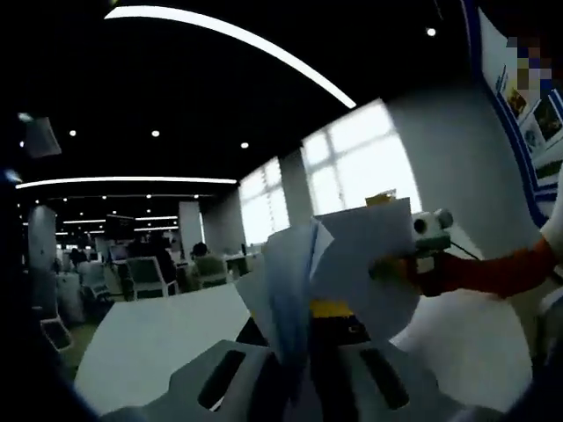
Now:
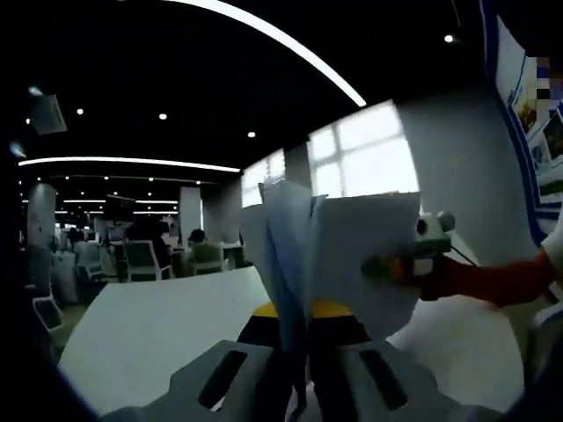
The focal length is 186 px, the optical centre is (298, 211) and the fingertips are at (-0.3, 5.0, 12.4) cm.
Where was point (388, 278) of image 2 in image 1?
[393, 278]
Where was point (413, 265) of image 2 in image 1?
[416, 264]
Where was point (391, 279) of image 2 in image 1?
[397, 279]
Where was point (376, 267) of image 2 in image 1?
[381, 270]
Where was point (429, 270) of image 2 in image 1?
[431, 267]
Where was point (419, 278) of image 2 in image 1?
[421, 276]
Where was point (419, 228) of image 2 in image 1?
[417, 228]
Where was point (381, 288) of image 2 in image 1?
[386, 289]
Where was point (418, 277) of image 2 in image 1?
[420, 275]
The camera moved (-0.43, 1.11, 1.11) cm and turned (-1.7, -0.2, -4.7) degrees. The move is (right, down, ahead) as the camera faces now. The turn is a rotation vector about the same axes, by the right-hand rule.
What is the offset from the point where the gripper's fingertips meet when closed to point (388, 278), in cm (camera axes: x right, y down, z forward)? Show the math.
In image 1: (393, 278)
Lens distortion: too large to triangulate
Depth ≈ 21.3 cm
Right of the camera ≈ 11.8 cm
Down from the camera ≈ 8.8 cm
From the fingertips = (right, down, depth) - fingertips = (11.8, 8.8, 21.3) - (-0.3, 5.0, 12.4) = (12.1, 3.8, 8.9) cm
Between the fingers? no
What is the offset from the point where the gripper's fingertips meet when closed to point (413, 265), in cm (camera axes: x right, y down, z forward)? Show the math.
In image 1: (416, 264)
Lens distortion: too large to triangulate
Depth ≈ 21.0 cm
Right of the camera ≈ 15.7 cm
Down from the camera ≈ 7.4 cm
From the fingertips = (right, down, depth) - fingertips = (15.7, 7.4, 21.0) - (-0.3, 5.0, 12.4) = (16.0, 2.4, 8.6) cm
Between the fingers? no
